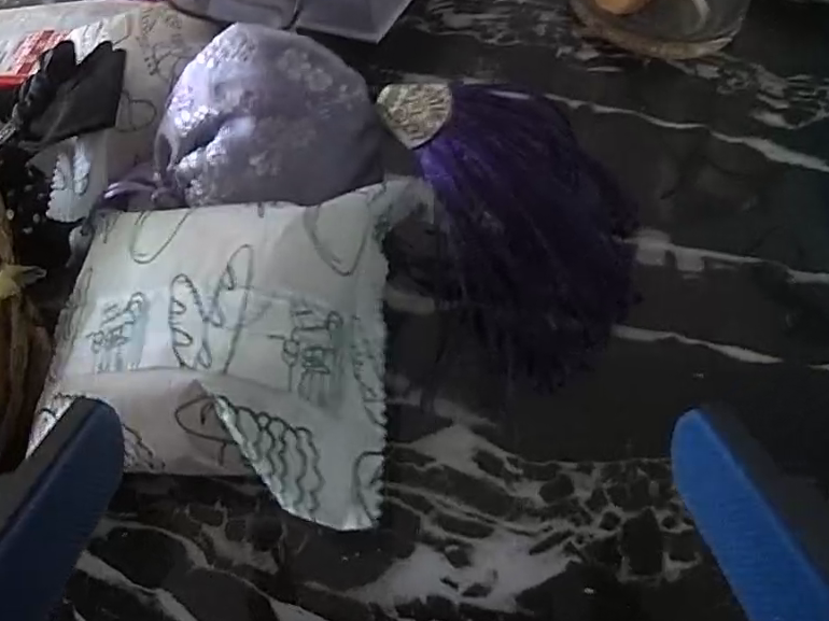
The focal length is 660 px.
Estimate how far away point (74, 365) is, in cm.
13.9
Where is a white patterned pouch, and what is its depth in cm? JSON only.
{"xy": [253, 310], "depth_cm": 13.2}
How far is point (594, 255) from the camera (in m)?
0.171
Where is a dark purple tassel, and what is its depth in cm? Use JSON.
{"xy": [535, 227], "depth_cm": 16.8}
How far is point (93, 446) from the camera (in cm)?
9.4
